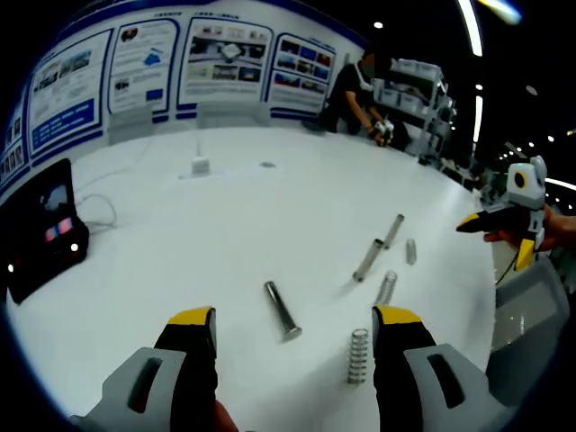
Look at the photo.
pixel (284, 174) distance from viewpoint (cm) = 42.8
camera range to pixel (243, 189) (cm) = 33.7
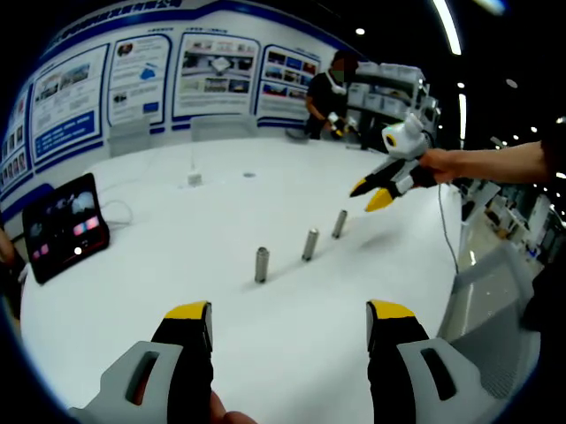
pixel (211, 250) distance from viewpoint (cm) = 27.6
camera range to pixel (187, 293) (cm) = 20.3
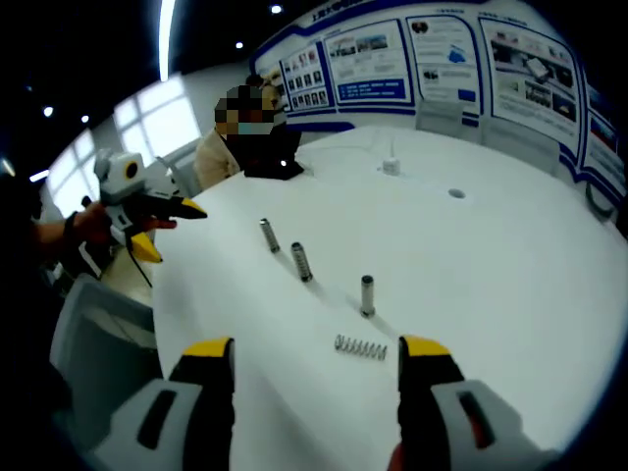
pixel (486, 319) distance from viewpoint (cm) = 16.1
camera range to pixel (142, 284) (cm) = 148.3
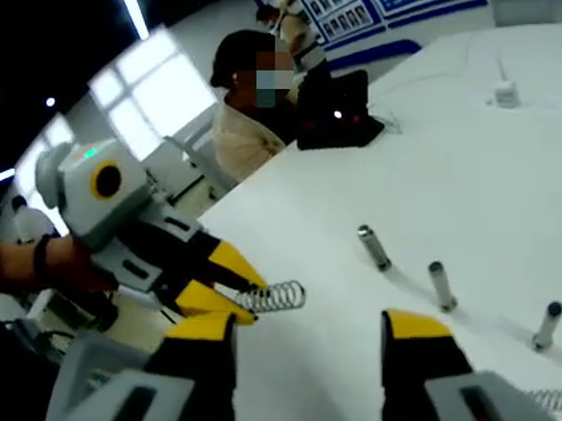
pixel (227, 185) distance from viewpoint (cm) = 121.7
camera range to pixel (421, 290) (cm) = 22.1
